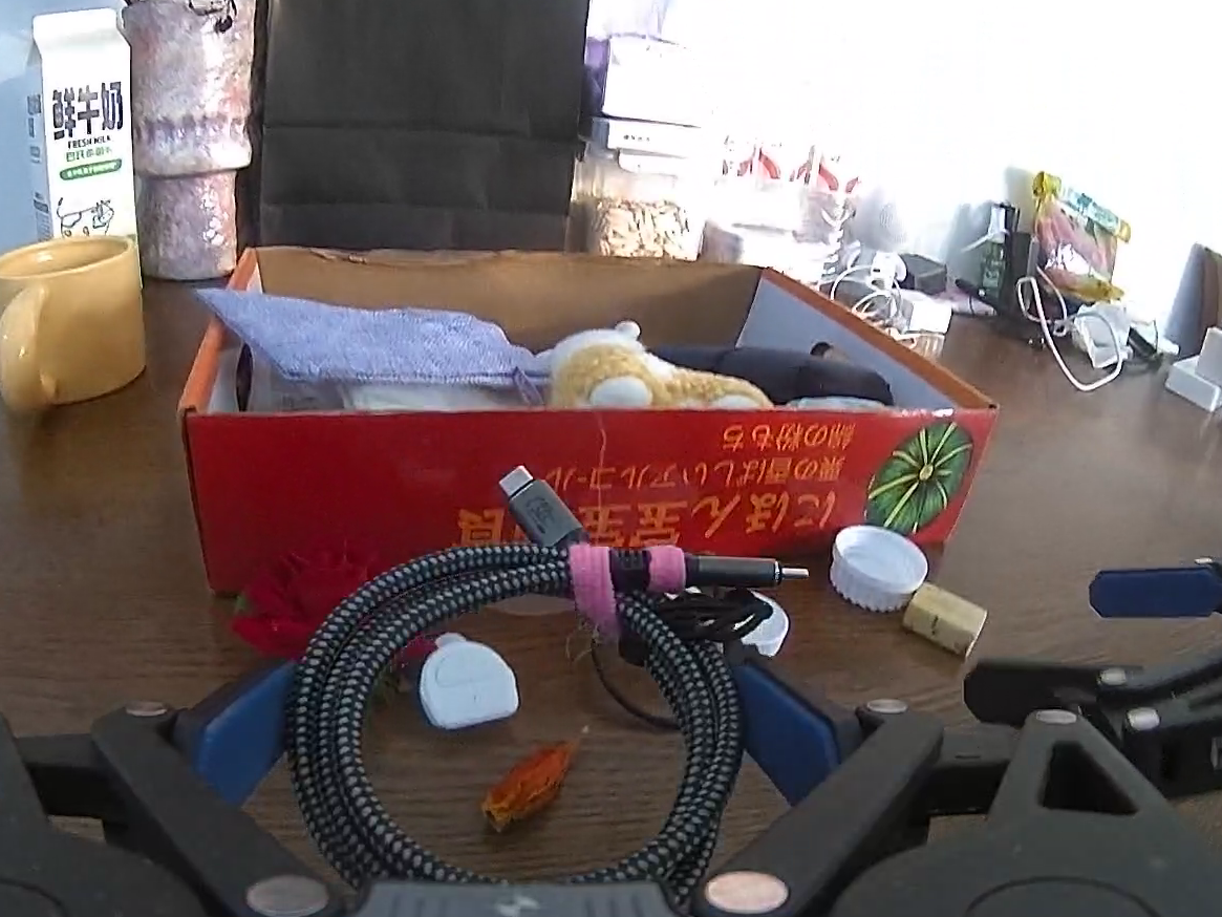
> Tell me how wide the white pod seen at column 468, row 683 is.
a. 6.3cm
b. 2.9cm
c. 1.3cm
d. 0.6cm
b. 2.9cm
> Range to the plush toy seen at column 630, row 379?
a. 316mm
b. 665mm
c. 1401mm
a. 316mm
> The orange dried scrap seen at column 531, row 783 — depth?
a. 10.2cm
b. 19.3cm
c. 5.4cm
b. 19.3cm
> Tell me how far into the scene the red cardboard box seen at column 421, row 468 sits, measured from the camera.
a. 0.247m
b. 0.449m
a. 0.247m
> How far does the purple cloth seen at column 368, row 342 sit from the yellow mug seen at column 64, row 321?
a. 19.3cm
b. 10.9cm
a. 19.3cm
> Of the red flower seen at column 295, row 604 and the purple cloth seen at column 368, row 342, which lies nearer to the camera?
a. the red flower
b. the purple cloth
a. the red flower
